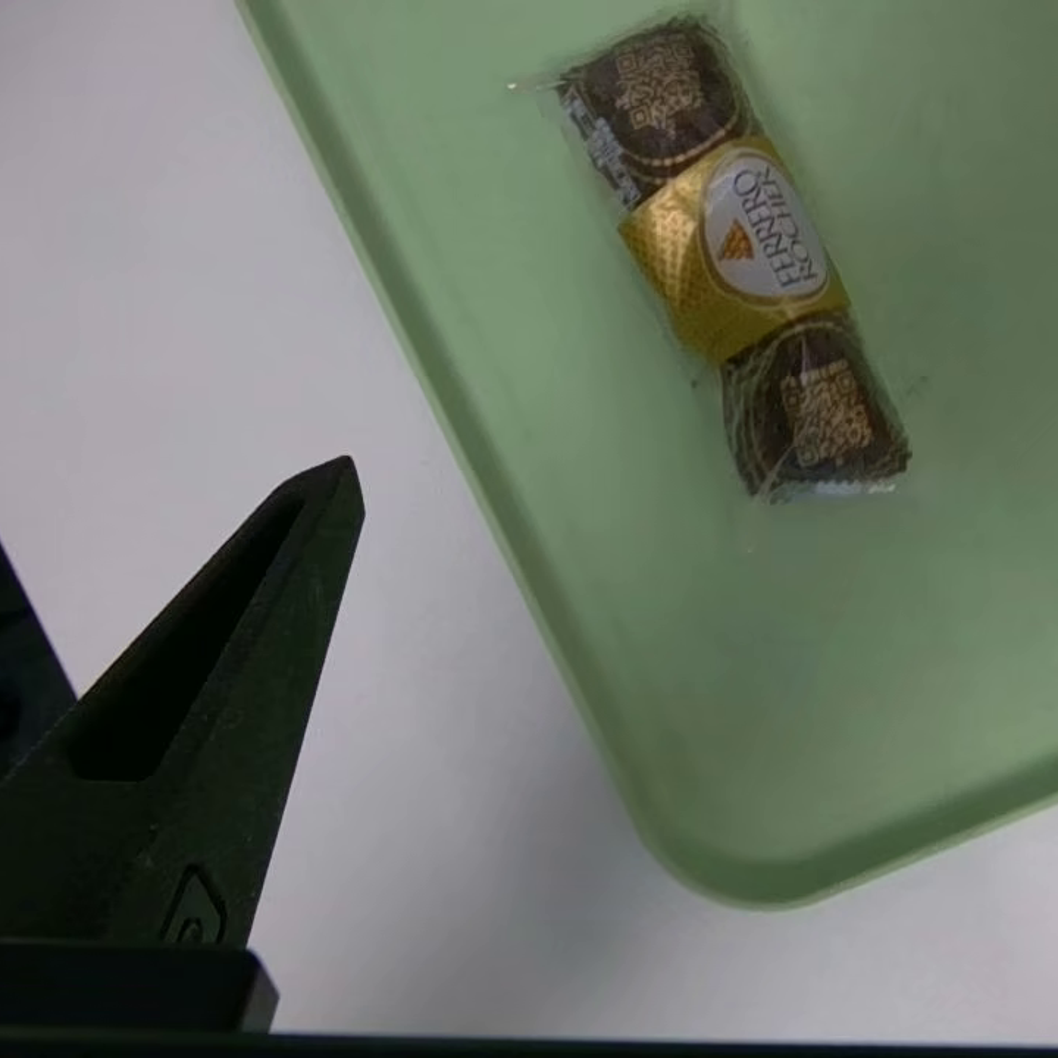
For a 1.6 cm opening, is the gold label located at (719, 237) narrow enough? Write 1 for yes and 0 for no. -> 0
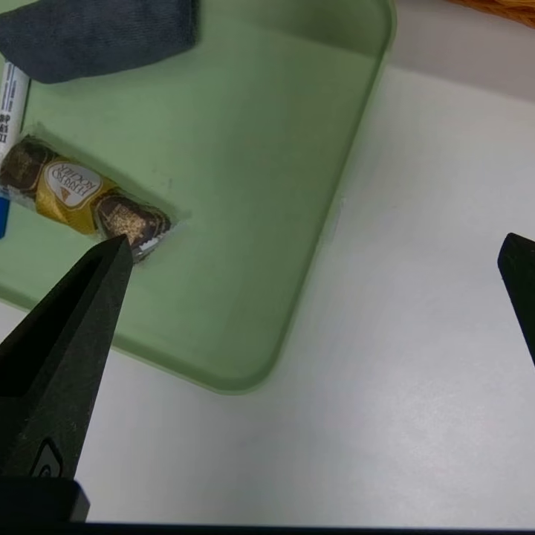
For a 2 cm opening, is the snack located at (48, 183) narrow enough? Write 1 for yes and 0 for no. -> 0
